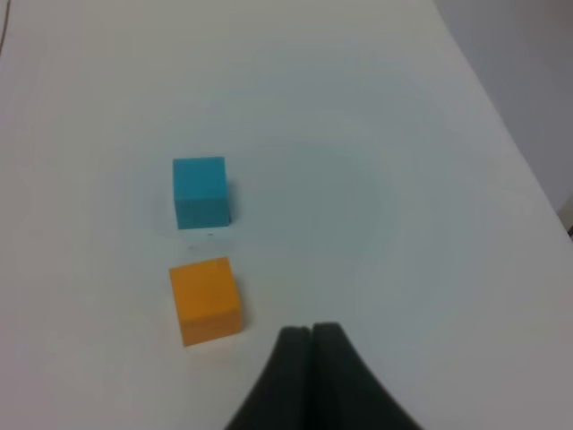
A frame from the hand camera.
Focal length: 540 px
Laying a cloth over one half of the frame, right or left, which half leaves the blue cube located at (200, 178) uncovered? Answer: right
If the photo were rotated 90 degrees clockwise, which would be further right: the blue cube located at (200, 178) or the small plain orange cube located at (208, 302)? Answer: the blue cube
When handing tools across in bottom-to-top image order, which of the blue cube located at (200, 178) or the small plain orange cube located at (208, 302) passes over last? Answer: the blue cube
